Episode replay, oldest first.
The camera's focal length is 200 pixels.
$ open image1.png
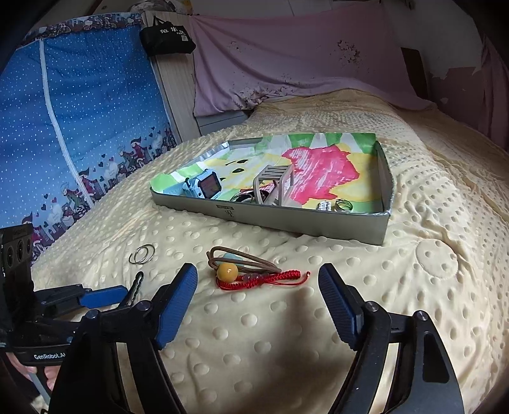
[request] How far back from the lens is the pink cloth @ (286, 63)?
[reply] Approx. 115.1cm.
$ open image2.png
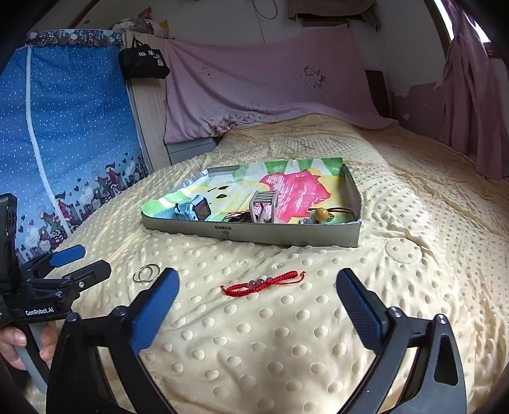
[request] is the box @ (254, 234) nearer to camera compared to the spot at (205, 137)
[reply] Yes.
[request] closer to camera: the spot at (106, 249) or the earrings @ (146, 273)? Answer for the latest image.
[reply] The earrings @ (146, 273).
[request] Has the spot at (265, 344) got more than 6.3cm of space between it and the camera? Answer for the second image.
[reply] Yes.
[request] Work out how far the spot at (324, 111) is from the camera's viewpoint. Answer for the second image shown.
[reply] Approx. 109.6cm.
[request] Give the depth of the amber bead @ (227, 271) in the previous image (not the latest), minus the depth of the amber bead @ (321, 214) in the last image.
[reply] -8.6cm.
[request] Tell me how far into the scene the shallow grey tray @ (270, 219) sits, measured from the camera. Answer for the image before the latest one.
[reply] Approx. 19.4cm.
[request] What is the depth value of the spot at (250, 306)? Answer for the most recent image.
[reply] Approx. 15.7cm.
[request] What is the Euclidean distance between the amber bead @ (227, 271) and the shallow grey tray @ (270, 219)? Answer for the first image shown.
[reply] Approx. 6.8cm.
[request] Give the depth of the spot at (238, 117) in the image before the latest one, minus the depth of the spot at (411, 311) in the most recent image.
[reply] 117.9cm.
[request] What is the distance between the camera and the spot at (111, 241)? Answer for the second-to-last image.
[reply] Approx. 24.1cm.
